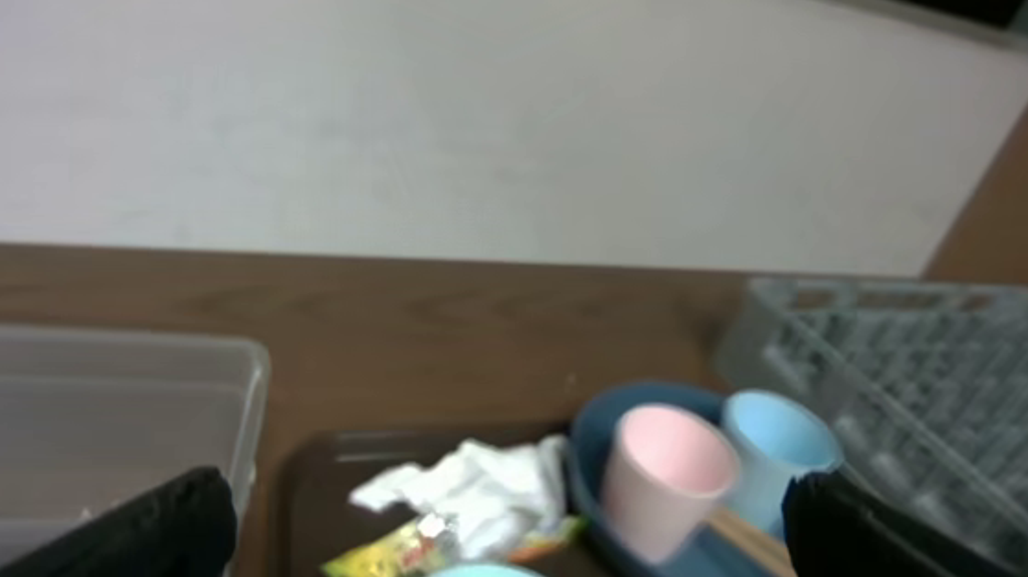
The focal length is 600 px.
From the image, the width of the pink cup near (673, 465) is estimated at 92 millimetres.
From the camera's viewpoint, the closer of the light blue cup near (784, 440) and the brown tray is the brown tray.
